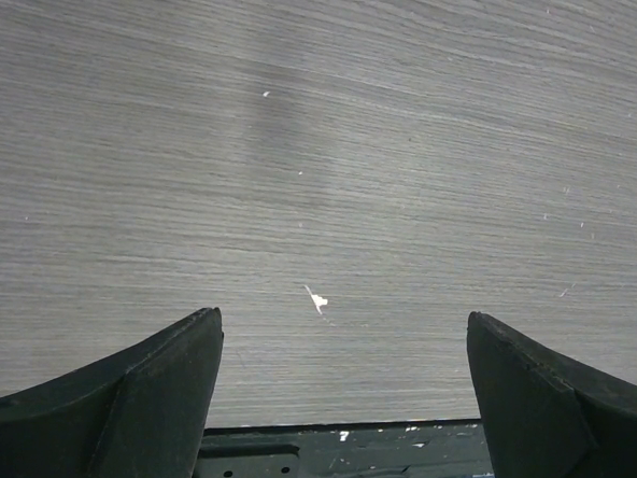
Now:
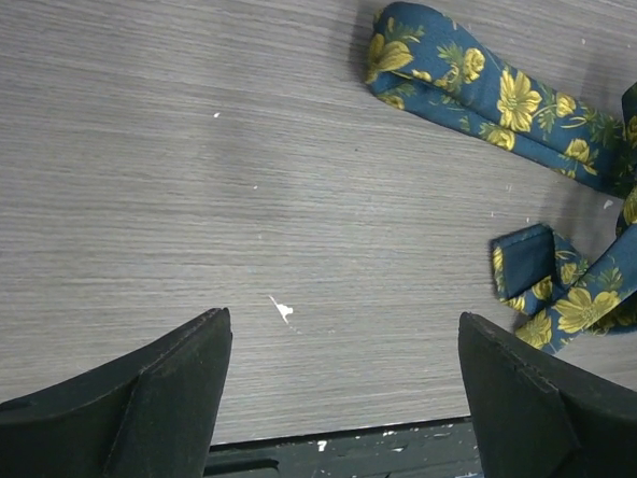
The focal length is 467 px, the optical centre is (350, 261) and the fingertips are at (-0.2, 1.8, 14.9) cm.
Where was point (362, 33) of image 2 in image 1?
[431, 13]
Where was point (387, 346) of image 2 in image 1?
[420, 343]
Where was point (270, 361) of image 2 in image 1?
[300, 350]
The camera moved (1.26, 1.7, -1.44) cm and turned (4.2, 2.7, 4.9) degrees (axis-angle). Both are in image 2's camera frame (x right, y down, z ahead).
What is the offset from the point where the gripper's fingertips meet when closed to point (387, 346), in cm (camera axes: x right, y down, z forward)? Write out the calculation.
In image 1: (420, 343)
Lens distortion: small
Without the rotation = (420, 343) rotated by (-4.2, -2.7, -4.9) degrees = (407, 373)
Parallax in y = 373 − 346 = 27 px
Pixels from centre = 373 − 261 = 112 px
Depth = (focal length × move down − pixels from centre × move ahead) / parallax = (467 × 1.7 − 112 × (-1.44)) / 27 = (793.9 − (-161.28)) / 27 = 955.18 / 27 = 35.4 cm
Right of the camera = (x − centre x) × depth / focal length = (387 − 350) × 35.4 / 467 = 2.8 cm
Down from the camera = (y − centre y) × depth / focal length = (346 − 261) × 35.4 / 467 = 6.4 cm
Offset = (right, down, depth) − fingertips = (2.8, 6.4, 35.4) − (-0.2, 1.8, 14.9) = (3.0, 4.6, 20.5) cm
Would closing now pinch that exact spot? no
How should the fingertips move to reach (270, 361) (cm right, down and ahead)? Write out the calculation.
In image 1: (300, 350)
Lens distortion: small
Without the rotation = (300, 350) rotated by (-4.2, -2.7, -4.9) degrees = (286, 392)
Parallax in y = 392 − 361 = 31 px
Pixels from centre = 392 − 261 = 131 px
Depth = (focal length × move down − pixels from centre × move ahead) / parallax = (467 × 1.7 − 131 × (-1.44)) / 31 = (793.9 − (-188.64)) / 31 = 982.54 / 31 = 31.7 cm
Right of the camera = (x − centre x) × depth / focal length = (270 − 350) × 31.7 / 467 = -5.4 cm
Down from the camera = (y − centre y) × depth / focal length = (361 − 261) × 31.7 / 467 = 6.8 cm
Offset = (right, down, depth) − fingertips = (-5.4, 6.8, 31.7) − (-0.2, 1.8, 14.9) = (-5.2, 5.0, 16.8) cm
Would closing now pinch that exact spot? no
